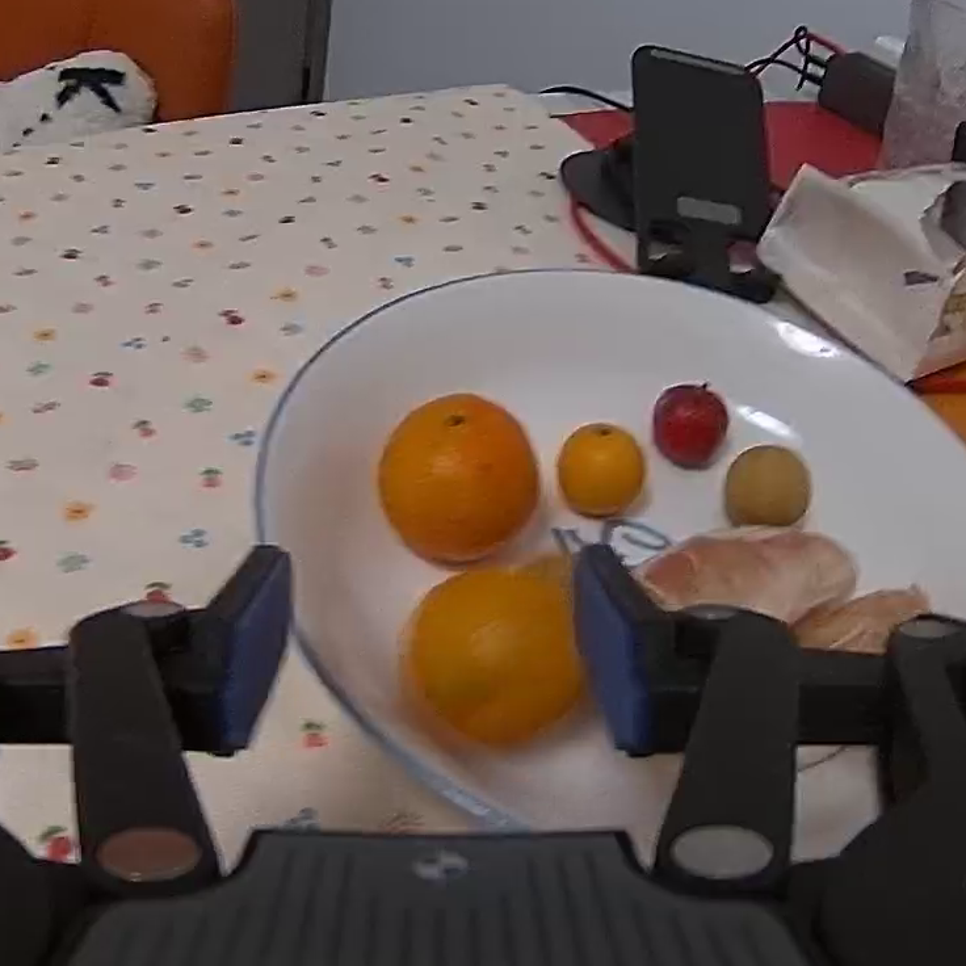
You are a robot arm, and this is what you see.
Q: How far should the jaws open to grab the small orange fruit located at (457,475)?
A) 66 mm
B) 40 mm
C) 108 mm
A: B) 40 mm
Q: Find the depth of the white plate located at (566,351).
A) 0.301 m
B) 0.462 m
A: A) 0.301 m
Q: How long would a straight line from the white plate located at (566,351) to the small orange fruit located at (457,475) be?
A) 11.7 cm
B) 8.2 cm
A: B) 8.2 cm
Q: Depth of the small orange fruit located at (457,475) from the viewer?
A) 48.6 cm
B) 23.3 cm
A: B) 23.3 cm
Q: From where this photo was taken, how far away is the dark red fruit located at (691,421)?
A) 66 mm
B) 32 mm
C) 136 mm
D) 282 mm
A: D) 282 mm
